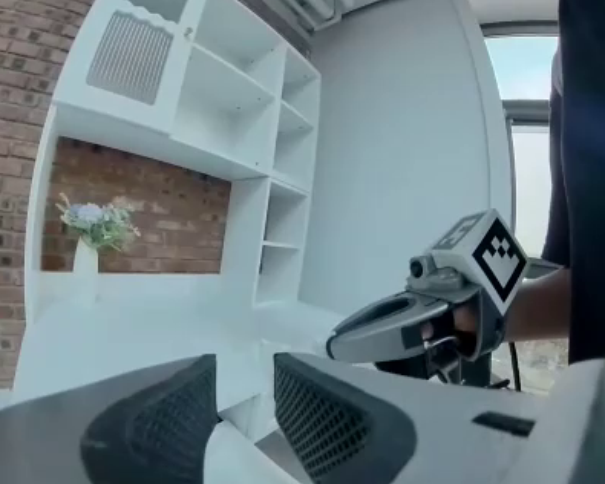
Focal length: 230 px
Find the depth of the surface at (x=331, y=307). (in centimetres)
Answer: 132.6
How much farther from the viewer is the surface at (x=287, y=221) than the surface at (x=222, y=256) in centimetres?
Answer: 16.8
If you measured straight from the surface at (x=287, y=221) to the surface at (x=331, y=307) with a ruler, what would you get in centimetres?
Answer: 56.5
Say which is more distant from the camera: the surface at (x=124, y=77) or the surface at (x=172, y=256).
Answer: surface at (x=172, y=256)
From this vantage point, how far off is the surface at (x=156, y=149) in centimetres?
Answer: 60.0
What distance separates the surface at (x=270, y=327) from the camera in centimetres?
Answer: 69.7
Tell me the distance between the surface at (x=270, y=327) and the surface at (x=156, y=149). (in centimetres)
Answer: 67.3
